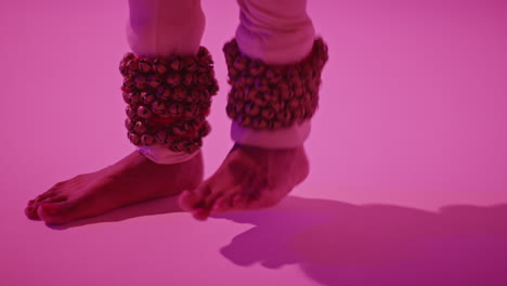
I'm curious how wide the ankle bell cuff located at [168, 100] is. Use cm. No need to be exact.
12
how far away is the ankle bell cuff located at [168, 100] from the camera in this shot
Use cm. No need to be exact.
114
